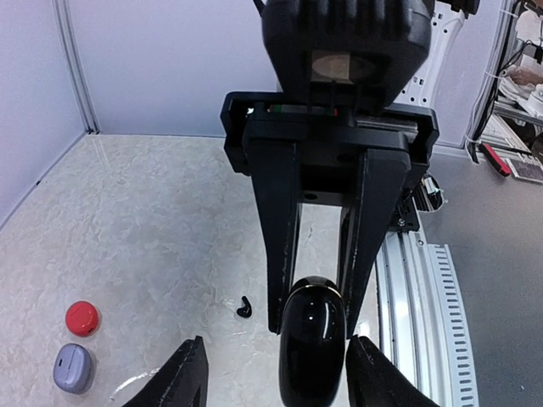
Give the straight-line distance between the grey case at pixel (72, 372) and the tool tip. In m, please. Answer: 0.316 m
